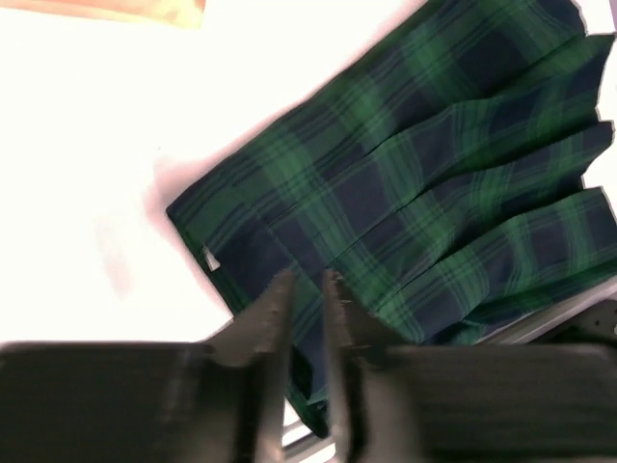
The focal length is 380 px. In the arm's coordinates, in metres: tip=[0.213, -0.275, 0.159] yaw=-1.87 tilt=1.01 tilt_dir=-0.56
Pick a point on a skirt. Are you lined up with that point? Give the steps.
Skirt: pixel (415, 193)
Going straight down, the gripper lands at: (235, 266)
Gap right in the picture ≈ 0.152 m
Gap up in the picture ≈ 0.060 m
Picture right, in the arm's axes = (cos(yaw), sin(yaw)) = (cos(-1.87), sin(-1.87)) = (-0.295, -0.956)
Picture up, in the arm's axes = (-sin(yaw), cos(yaw)) = (0.956, -0.295)
Move = gap right * picture right + gap up * picture up = 0.152 * (-0.295, -0.956) + 0.060 * (0.956, -0.295) = (0.013, -0.163) m
New position = tip + move = (0.213, -0.275) + (0.013, -0.163) = (0.226, -0.438) m
Distance to move = sqrt(0.013^2 + (-0.163)^2) = 0.164 m
Lined up (within 0.02 m)? 0.164 >= 0.02, so no
